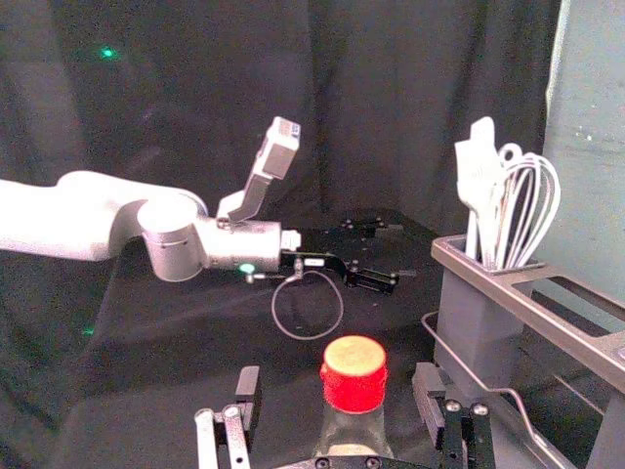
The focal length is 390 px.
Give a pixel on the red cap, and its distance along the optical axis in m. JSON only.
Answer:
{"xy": [354, 372], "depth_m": 0.170}

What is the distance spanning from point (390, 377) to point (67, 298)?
789 mm

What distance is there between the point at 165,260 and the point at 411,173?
2.145 ft

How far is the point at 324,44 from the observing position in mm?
758

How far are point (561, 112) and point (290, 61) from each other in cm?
57.3

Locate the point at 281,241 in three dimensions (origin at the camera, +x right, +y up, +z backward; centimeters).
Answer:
(-3.3, -0.7, -42.8)

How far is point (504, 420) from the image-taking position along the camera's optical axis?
0.331m

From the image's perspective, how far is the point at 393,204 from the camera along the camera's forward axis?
3.076 feet

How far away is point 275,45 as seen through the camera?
2.408ft

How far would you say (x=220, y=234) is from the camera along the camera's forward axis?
41.3cm

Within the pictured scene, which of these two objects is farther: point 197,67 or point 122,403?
point 197,67

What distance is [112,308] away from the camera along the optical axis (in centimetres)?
53.6

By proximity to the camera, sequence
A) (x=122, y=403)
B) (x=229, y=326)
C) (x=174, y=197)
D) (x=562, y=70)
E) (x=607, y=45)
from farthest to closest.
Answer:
1. (x=562, y=70)
2. (x=607, y=45)
3. (x=229, y=326)
4. (x=174, y=197)
5. (x=122, y=403)

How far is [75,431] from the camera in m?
0.351

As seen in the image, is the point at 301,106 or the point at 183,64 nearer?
the point at 183,64

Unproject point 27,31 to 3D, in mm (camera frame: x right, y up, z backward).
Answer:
(-489, 351, -657)

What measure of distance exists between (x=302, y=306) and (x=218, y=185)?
1.331ft

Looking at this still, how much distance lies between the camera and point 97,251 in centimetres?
39.8
